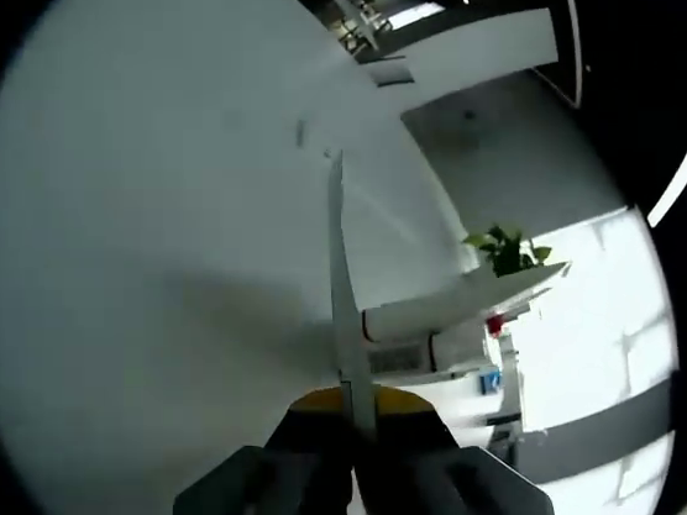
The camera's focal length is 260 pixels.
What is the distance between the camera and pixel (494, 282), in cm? 13.6
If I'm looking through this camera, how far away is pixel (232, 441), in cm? 10.9
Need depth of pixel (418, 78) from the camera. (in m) 2.054
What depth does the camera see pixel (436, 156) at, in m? 2.739
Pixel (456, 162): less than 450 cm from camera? yes
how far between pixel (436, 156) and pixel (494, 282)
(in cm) 302.3
